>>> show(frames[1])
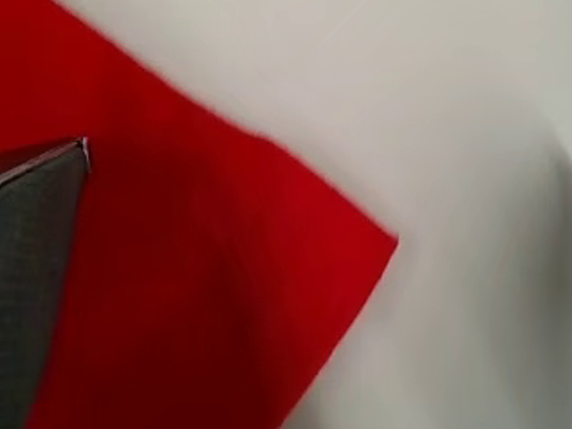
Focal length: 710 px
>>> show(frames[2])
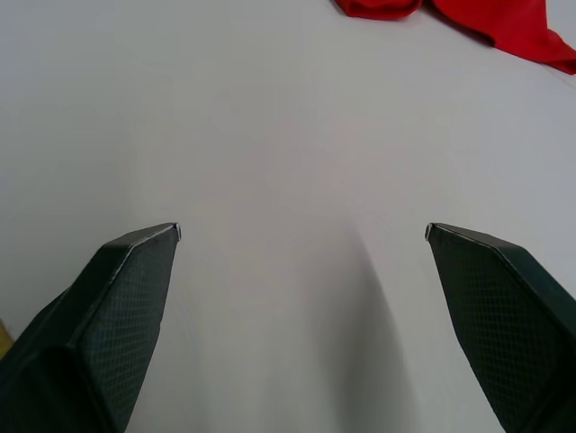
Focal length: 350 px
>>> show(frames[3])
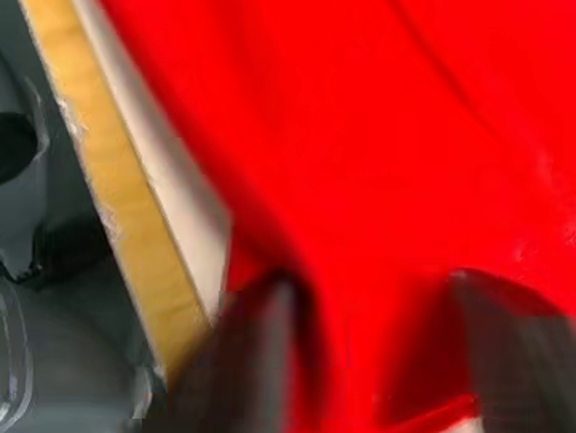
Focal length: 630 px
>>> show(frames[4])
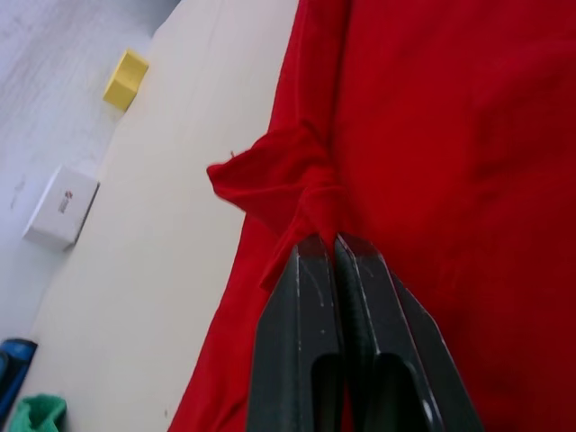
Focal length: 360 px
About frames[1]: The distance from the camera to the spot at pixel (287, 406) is 3.9 inches.
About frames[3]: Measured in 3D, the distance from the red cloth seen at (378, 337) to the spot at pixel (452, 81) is 2.1 inches.
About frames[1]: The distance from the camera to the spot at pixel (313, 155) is 4.2 inches.
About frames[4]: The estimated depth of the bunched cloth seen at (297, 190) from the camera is 4.9 inches.
